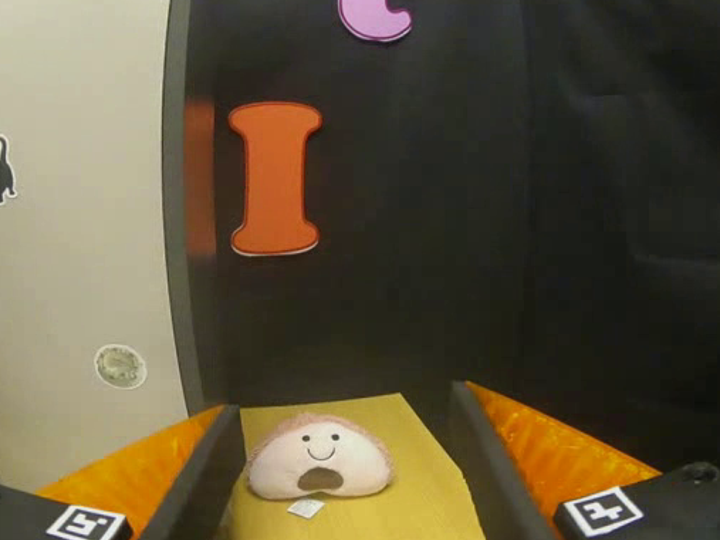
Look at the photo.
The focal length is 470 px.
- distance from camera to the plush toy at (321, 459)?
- 58.0 cm.
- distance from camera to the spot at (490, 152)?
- 95.8 cm.
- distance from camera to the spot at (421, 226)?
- 96.7 cm.
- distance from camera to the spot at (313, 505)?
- 61.6 cm.
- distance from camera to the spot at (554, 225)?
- 96.5 cm.
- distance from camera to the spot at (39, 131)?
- 28.0 cm.
